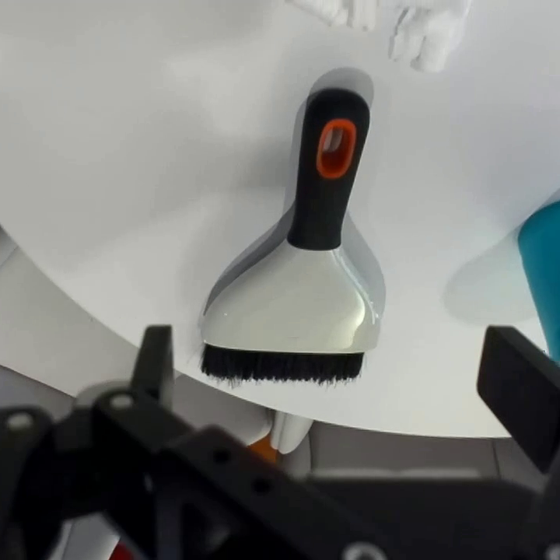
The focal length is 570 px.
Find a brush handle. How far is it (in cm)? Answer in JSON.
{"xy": [335, 121], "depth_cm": 31.6}
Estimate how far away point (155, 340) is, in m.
0.14
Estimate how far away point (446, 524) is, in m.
0.09
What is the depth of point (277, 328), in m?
0.45
